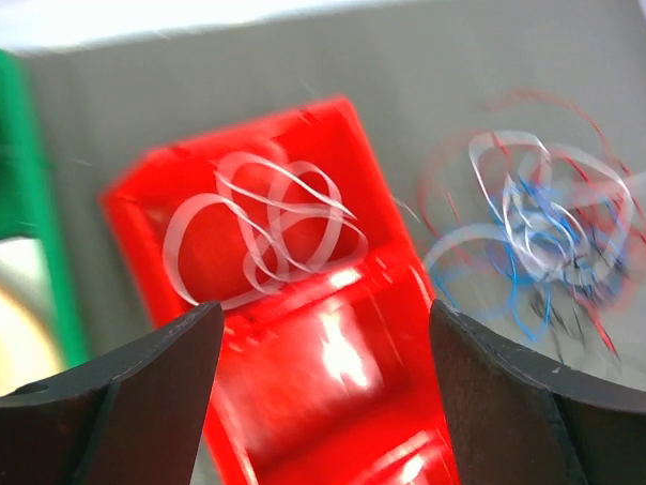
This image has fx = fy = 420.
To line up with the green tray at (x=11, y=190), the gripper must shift left.
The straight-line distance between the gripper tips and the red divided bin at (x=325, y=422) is 217mm.
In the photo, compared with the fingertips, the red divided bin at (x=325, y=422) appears lower.
